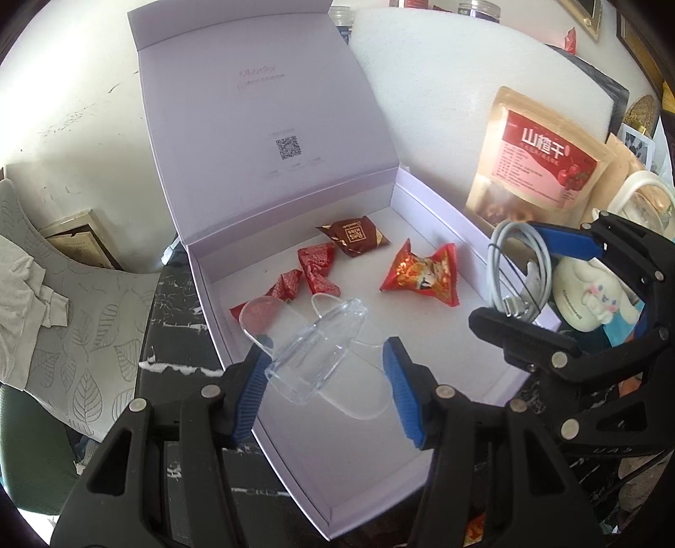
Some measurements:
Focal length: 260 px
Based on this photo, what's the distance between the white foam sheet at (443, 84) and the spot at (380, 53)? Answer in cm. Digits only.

7.8

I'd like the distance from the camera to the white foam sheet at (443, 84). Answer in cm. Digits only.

19.2

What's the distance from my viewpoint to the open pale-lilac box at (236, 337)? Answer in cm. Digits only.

19.6

